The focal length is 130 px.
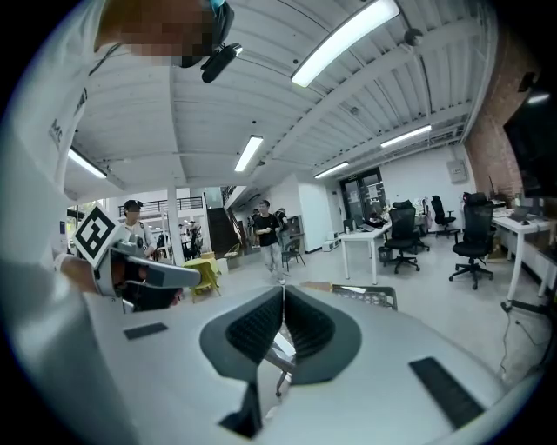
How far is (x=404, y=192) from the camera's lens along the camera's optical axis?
10.932 ft

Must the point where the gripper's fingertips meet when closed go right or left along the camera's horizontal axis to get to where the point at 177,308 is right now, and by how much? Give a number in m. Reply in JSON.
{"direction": "left", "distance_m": 1.724}

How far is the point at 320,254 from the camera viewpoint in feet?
12.467

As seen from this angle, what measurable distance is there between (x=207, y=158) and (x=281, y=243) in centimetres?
286.1

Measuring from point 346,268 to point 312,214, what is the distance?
253.3 cm

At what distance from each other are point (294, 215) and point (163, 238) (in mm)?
3736

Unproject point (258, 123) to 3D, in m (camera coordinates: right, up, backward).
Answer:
(-0.429, 1.646, -1.919)

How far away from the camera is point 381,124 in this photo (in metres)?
2.044

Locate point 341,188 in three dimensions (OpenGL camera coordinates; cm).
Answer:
(249.7, 138.6, -532.9)

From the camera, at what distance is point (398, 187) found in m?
3.481

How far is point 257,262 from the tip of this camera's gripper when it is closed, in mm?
4071

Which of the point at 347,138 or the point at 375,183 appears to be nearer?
the point at 347,138

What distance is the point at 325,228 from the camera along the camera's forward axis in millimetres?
4586

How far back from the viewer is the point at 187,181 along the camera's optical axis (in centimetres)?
311.3

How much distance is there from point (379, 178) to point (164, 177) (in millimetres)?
6714

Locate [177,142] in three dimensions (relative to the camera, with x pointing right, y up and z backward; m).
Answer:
(-1.847, 1.346, -1.709)

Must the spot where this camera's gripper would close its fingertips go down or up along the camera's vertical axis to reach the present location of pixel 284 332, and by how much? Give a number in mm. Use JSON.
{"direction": "down", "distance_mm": 453}

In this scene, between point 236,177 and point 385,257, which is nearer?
point 385,257

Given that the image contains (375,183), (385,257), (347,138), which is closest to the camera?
(385,257)

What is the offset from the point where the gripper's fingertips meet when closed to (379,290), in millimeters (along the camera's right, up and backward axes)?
(562, -358, -497)

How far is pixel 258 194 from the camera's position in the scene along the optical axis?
218.22 inches

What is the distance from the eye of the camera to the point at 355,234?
2001 millimetres

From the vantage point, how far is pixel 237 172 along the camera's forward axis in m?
3.615

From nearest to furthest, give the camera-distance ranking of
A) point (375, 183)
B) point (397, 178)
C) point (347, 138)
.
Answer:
point (347, 138) → point (397, 178) → point (375, 183)

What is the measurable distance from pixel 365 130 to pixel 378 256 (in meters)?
2.863

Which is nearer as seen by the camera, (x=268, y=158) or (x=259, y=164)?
(x=259, y=164)

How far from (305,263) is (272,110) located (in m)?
3.278
